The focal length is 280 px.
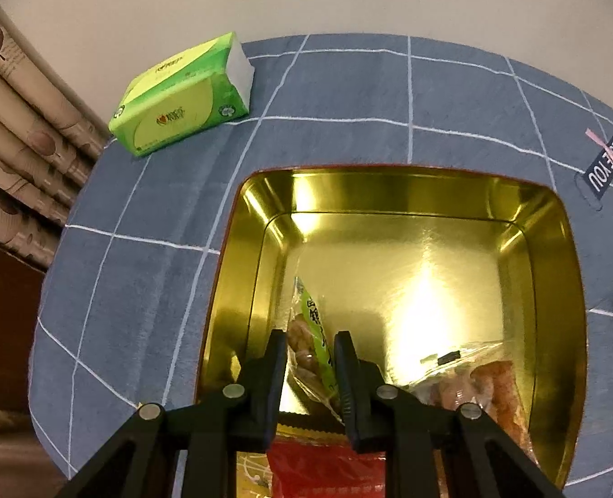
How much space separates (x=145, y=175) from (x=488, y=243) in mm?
299

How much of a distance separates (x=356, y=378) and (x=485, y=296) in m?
0.10

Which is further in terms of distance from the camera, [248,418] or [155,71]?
[155,71]

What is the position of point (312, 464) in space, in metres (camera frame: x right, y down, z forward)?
(0.002, 0.085, 0.086)

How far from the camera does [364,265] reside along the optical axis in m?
0.16

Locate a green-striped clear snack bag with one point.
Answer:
(312, 336)

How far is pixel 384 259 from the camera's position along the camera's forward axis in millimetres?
158

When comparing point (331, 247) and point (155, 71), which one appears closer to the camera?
point (331, 247)

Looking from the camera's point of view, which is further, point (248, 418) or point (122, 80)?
point (122, 80)

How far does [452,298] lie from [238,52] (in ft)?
0.94

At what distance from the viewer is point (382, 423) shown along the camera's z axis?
6.6 centimetres

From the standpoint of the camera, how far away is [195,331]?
0.17 m

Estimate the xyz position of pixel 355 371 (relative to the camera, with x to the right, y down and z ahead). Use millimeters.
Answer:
(16, 41, 87)

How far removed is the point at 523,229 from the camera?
0.14m

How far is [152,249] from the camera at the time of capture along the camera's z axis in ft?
0.66

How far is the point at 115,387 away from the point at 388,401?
20.9 cm

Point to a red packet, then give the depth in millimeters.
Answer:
(332, 495), 78 millimeters

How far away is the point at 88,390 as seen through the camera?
16.7 centimetres

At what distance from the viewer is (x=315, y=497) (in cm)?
7.7
